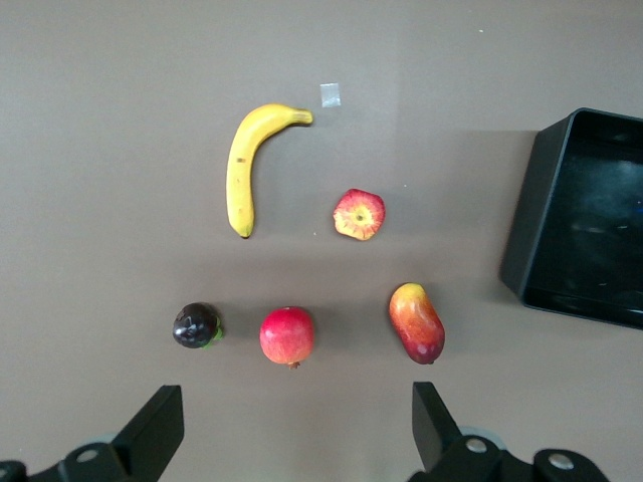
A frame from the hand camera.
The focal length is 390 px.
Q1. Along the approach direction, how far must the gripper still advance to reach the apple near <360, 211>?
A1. 13.2 inches

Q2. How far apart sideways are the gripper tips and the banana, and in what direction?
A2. left 2.4 inches

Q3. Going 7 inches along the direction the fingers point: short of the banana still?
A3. yes

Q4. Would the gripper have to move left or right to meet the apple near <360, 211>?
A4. right

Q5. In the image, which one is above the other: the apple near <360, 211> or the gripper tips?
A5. the apple near <360, 211>

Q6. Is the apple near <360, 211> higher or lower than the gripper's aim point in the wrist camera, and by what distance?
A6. up 3.0 inches

